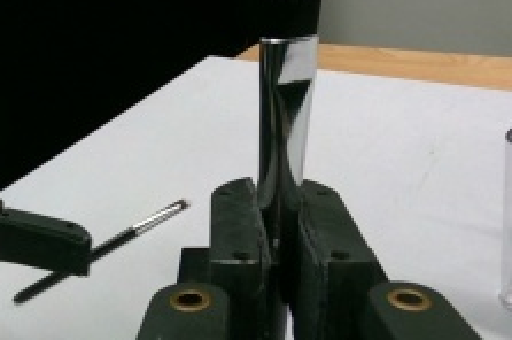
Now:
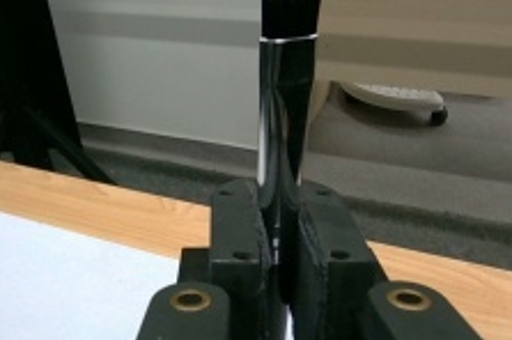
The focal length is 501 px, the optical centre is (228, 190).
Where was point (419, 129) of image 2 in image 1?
out of view
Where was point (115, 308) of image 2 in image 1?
[427, 125]
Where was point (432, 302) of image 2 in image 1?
on the gripper
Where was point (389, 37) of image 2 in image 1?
out of view
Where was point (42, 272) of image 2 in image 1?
[348, 104]
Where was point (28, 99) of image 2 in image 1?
hidden
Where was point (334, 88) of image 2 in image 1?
out of view
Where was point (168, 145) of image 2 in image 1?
hidden
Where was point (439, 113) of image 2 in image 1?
out of view
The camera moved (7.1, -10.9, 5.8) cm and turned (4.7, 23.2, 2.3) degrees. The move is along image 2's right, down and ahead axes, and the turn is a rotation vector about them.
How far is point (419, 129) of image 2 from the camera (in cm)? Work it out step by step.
Same point in image 1: out of view, so can't triangulate
Estimated depth ≈ 176.8 cm
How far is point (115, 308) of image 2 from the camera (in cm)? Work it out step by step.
Same point in image 1: (427, 125)
Lens distortion: small
Without the rotation = (427, 125) rotated by (-4.7, -23.2, -2.3) degrees = (212, 167)
Parallax in y = 167 − 308 = -141 px
Pixels from centre = 167 − 190 = -23 px
Depth = (focal length × move down − pixels from centre × move ahead) ÷ parallax = (501 × (-10.9) − (-23) × 5.8) ÷ (-141) = (-5460.9 − (-133.4)) ÷ (-141) = -5327.5 ÷ (-141) = 37.8 cm
